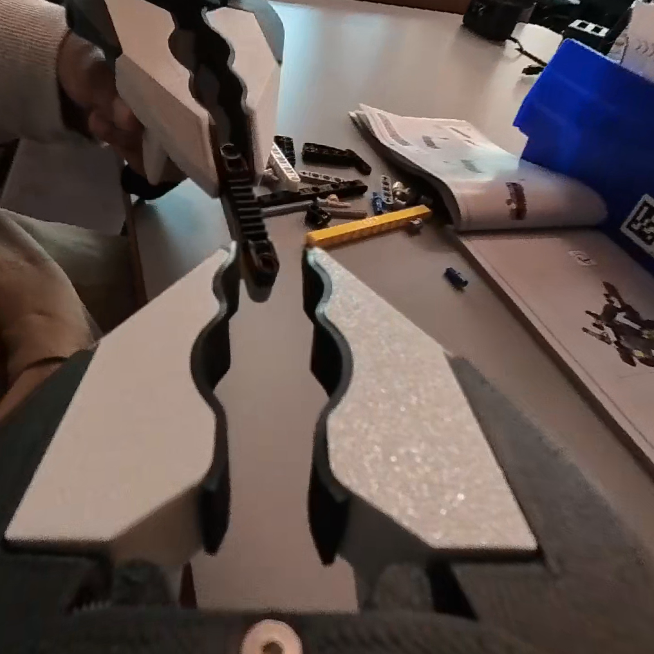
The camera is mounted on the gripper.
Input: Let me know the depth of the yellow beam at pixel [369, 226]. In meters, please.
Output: approximately 0.324 m
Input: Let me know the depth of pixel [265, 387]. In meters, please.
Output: approximately 0.226 m
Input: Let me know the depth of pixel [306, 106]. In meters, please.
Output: approximately 0.456 m
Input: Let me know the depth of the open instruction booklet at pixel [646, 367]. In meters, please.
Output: approximately 0.298 m
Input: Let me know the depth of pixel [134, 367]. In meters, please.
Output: approximately 0.088 m
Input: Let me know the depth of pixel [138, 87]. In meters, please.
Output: approximately 0.173 m
